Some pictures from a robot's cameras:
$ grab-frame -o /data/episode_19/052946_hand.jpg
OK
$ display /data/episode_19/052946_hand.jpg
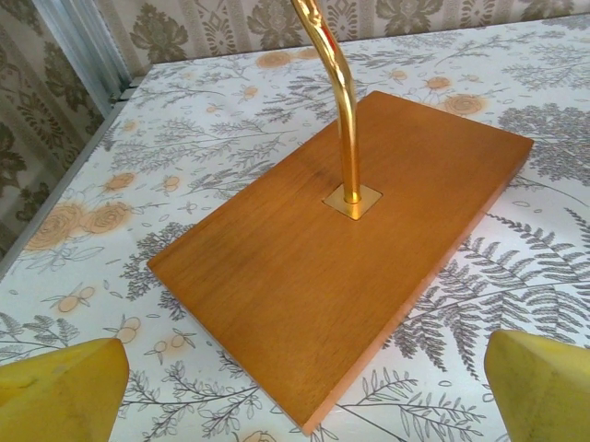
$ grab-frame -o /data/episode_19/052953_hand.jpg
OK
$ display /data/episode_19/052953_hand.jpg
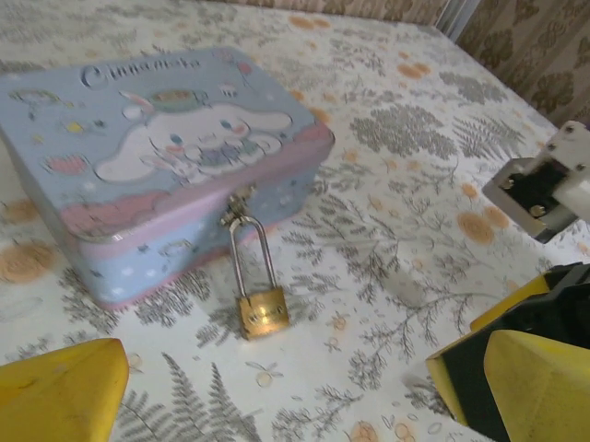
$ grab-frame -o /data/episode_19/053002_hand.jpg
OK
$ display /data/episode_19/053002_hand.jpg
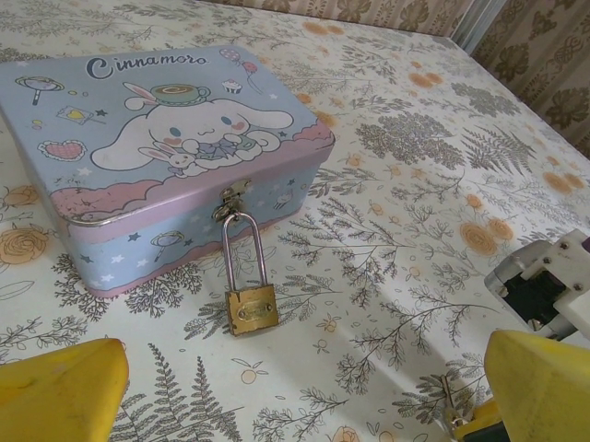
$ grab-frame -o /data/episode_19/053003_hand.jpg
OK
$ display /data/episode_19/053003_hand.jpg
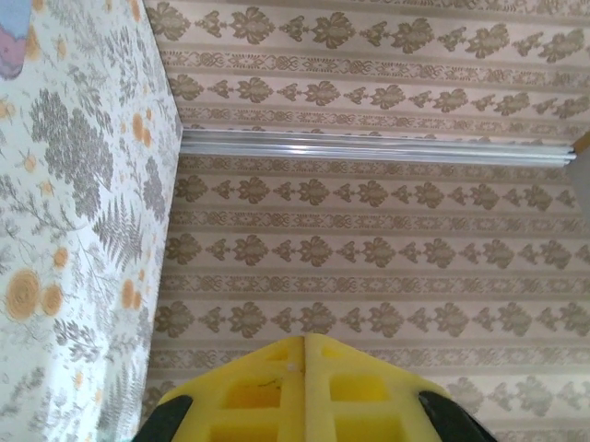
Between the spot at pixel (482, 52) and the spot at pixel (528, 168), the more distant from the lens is the spot at pixel (528, 168).
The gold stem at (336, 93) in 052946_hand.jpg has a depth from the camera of 16.0 centimeters.
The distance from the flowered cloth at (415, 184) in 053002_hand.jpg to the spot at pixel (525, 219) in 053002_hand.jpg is 13.4 centimeters.
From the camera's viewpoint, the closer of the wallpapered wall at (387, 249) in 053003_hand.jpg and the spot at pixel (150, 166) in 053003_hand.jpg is the spot at pixel (150, 166) in 053003_hand.jpg.
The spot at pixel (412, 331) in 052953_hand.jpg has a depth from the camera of 25.7 centimeters.
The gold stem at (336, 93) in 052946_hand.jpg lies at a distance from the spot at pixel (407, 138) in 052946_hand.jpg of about 9.5 centimeters.
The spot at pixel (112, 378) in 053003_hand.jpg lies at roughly 45.1 centimeters from the camera.
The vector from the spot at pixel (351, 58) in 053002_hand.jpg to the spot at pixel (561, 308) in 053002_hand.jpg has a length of 46.5 centimeters.
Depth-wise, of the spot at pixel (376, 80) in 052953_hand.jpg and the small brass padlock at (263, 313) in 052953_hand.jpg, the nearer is the small brass padlock at (263, 313) in 052953_hand.jpg.
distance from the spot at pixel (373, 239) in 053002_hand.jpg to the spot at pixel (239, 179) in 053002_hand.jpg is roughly 14.6 centimeters
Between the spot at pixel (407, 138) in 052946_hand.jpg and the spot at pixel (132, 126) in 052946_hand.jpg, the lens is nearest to the spot at pixel (407, 138) in 052946_hand.jpg.
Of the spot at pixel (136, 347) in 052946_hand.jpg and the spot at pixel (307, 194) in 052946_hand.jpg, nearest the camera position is the spot at pixel (136, 347) in 052946_hand.jpg.
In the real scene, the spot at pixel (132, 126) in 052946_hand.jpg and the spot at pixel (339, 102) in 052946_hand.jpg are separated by 25.1 centimeters, point to point.
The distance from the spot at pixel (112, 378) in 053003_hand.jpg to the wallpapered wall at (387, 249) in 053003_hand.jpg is 55.2 centimeters.
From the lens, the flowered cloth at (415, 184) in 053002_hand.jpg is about 37.3 centimeters away.
